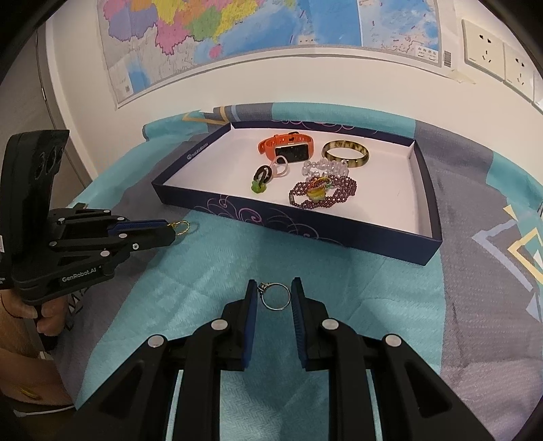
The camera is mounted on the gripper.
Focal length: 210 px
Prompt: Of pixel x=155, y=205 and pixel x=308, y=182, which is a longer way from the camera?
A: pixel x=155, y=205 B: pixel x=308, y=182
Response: A

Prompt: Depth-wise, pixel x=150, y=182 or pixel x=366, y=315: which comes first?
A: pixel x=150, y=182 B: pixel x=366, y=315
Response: B

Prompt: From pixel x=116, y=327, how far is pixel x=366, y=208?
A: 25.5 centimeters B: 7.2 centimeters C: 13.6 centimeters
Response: A

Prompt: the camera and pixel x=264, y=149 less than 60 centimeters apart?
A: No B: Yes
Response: B

